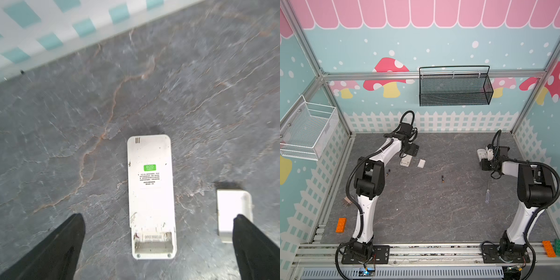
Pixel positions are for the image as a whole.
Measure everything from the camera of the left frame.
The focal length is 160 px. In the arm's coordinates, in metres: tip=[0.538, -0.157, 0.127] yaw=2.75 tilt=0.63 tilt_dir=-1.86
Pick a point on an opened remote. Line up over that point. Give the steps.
Opened remote: pixel (151, 194)
Going straight down, the gripper lands at: (160, 194)
Gap right in the image ≈ -0.011 m
Gap up in the image ≈ 0.000 m
Image right, in the arm's axes = (cos(yaw), sin(yaw)) = (cos(2.75), sin(2.75)) = (-0.924, 0.382)
Image up, in the arm's axes = (-sin(yaw), cos(yaw)) = (-0.382, -0.924)
Move = gap right × image right + gap up × image up = -0.011 × (-0.924, 0.382) + 0.000 × (-0.382, -0.924) = (0.010, -0.004) m
New position = tip + move = (0.538, -0.157) + (0.010, -0.004) = (0.548, -0.161) m
Length of the move = √(0.010² + (-0.004)²) = 0.011 m
Lined up already (within 0.02 m)? 0.011 < 0.02, so yes
